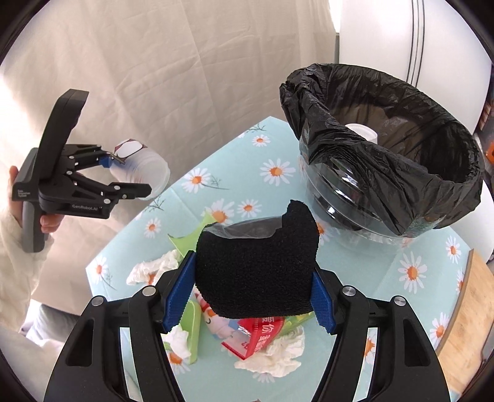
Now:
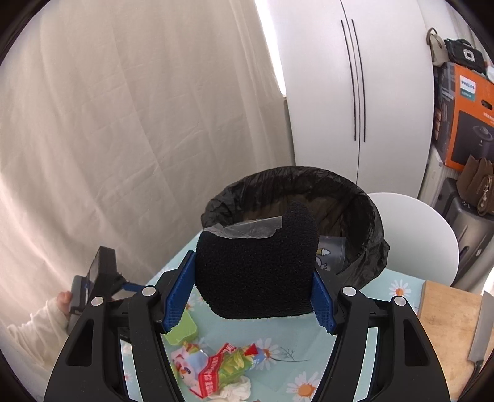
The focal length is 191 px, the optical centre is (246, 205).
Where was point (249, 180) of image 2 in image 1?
[336, 68]
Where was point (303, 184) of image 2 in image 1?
[388, 95]
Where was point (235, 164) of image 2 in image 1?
[280, 79]
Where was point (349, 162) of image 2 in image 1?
hidden
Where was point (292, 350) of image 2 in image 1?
hidden
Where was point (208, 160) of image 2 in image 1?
[254, 67]
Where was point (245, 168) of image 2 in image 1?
hidden
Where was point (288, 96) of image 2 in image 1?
[341, 30]
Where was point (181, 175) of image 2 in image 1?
[223, 76]
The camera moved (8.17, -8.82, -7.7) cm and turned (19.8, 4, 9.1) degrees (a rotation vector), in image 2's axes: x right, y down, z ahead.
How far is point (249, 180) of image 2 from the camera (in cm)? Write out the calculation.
In image 1: (336, 68)
Lens distortion: too large to triangulate
Estimated depth ≈ 34.0 cm
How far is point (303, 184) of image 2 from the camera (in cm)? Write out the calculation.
In image 1: (388, 95)
Lens distortion: too large to triangulate
Estimated depth ≈ 35.2 cm
